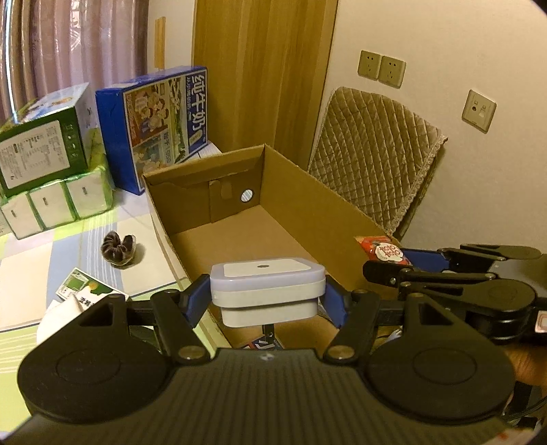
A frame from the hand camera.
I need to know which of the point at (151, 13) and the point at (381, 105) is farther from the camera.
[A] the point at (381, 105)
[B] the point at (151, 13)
B
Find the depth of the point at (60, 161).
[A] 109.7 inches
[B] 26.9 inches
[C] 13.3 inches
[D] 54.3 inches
C
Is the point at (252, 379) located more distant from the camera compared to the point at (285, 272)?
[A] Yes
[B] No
B
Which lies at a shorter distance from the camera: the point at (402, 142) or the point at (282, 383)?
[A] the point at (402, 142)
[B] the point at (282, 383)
B
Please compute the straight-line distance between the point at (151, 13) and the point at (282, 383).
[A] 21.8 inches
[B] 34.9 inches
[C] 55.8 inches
C
